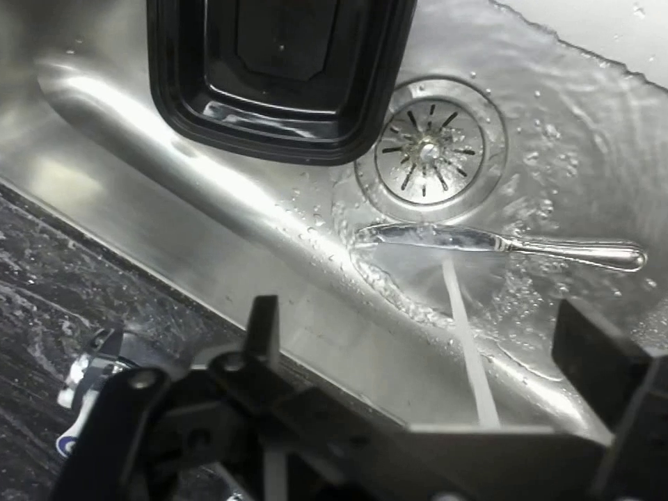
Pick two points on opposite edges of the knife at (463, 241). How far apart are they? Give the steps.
Real span ≈ 23.0 cm
Edge pixels: (356, 232), (646, 258)
Apparent span = √((646 - 356)² + (258 - 232)²) = 291 px
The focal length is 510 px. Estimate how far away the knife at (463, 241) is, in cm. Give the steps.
Depth = focal length × real span / apparent span = 510 × 23.0 / 291 = 40.3 cm
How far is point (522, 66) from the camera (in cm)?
35.0
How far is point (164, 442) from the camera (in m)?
0.106
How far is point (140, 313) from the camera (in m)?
0.293
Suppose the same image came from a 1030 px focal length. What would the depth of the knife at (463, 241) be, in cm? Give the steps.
Depth = focal length × real span / apparent span = 1030 × 23.0 / 291 = 81.4 cm
